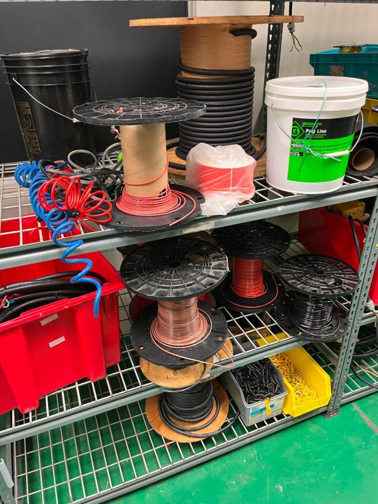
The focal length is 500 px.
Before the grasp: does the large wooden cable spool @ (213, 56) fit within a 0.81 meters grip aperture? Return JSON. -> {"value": true}
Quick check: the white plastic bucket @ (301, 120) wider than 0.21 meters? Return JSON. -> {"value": true}
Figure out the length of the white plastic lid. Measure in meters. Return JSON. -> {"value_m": 0.28}
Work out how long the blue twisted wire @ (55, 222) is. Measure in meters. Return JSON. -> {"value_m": 0.43}
